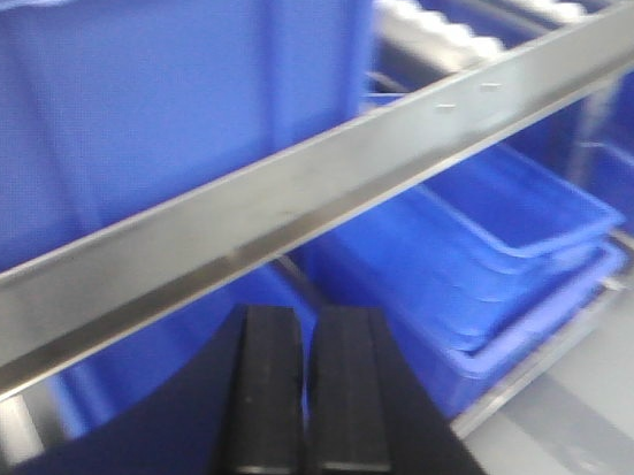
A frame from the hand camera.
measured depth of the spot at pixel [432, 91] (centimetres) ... 43.4
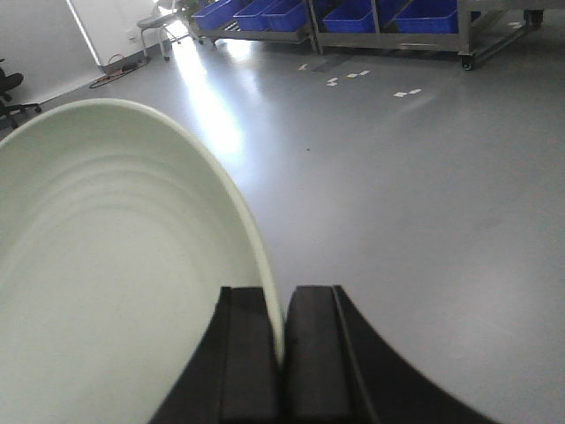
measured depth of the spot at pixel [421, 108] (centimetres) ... 227.8
